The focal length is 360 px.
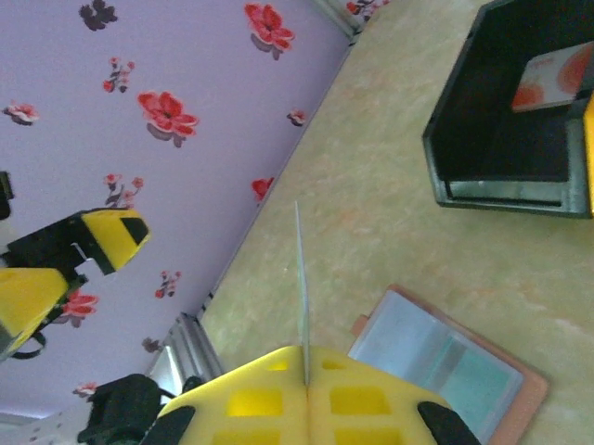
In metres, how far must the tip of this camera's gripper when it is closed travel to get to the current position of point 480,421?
0.212

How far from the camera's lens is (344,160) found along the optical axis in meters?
0.544

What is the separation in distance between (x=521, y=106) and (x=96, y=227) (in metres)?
0.394

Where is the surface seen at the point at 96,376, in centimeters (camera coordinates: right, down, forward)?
(-41.6, 31.4, 73.1)

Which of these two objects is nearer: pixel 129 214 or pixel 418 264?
pixel 129 214

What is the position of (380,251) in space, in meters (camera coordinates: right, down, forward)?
(0.090, 0.031, 0.398)

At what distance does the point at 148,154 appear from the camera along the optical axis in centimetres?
68.9

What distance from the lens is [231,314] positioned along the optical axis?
1.966 ft

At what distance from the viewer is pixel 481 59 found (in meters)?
0.320

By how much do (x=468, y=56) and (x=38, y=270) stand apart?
365 millimetres

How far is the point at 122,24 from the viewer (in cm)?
62.9

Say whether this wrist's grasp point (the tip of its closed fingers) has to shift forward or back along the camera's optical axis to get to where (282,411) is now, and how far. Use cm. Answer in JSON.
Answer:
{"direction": "back", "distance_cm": 3.0}

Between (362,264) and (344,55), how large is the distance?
22.95 inches

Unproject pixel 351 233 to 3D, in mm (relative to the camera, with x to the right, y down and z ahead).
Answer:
(65, 12, 453)

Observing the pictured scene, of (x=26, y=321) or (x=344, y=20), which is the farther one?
(x=344, y=20)

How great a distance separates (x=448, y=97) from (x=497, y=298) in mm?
171

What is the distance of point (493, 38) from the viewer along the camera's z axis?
12.68 inches

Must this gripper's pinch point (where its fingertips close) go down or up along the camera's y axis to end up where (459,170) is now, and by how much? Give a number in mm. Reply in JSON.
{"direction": "up", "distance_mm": 84}

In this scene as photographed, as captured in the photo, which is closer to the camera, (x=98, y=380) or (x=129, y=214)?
(x=129, y=214)

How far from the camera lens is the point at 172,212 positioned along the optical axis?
0.731m

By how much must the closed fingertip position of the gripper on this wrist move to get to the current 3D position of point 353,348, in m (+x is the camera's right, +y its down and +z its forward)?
(0.050, 0.084, 0.254)

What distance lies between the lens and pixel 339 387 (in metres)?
0.070

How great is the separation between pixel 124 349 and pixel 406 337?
65.2 cm

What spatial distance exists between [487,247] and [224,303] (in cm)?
46.2

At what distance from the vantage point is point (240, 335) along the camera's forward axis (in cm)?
54.8

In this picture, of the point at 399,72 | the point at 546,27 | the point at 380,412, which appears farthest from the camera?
the point at 399,72

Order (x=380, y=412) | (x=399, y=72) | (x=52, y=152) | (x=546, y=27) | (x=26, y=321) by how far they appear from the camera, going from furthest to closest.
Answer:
1. (x=52, y=152)
2. (x=399, y=72)
3. (x=546, y=27)
4. (x=26, y=321)
5. (x=380, y=412)
